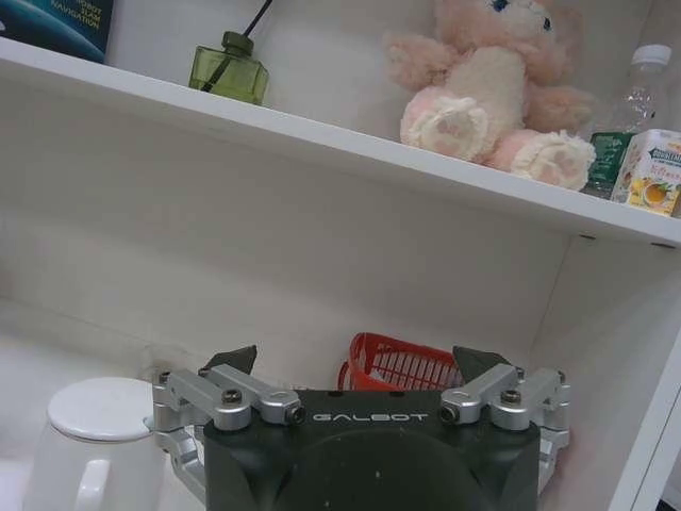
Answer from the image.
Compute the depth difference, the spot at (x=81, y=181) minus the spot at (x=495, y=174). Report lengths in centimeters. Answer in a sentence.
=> It's 27.7 cm farther away.
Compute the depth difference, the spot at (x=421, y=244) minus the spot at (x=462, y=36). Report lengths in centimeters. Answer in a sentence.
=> It's 11.5 cm farther away.
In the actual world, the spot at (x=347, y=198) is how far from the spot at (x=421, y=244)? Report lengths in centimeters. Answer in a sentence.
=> It comes to 12.4 cm.
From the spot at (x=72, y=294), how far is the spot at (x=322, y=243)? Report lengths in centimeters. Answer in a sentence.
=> My estimate is 39.9 cm.
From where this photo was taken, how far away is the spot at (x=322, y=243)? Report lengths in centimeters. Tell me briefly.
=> Close to 60.4 cm.
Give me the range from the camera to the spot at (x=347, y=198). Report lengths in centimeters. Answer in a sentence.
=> The depth is 59.4 cm.
